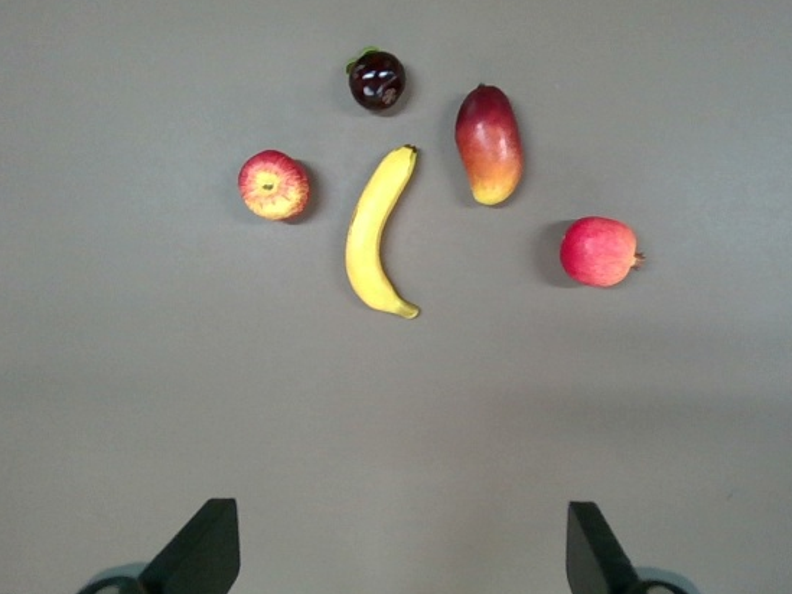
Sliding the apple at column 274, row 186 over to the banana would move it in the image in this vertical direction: down.
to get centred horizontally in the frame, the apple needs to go right.
